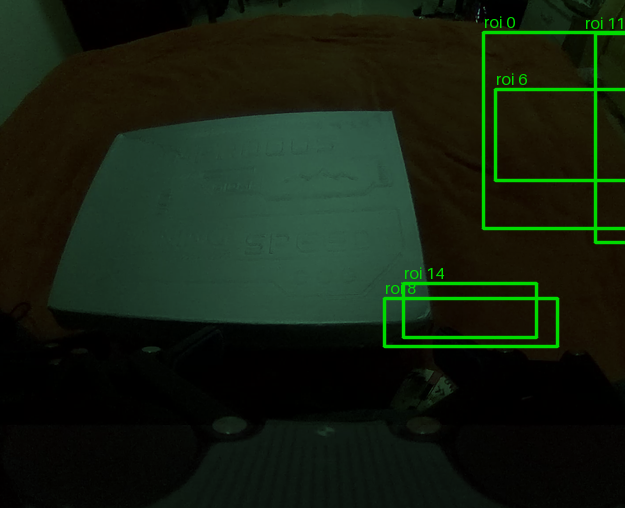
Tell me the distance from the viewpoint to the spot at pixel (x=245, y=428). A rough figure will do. 56 millimetres
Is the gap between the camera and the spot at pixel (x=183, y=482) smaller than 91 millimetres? Yes
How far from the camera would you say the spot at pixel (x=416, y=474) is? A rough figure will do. 43 millimetres
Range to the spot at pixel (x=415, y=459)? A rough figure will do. 46 millimetres
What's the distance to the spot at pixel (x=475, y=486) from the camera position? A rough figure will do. 37 millimetres
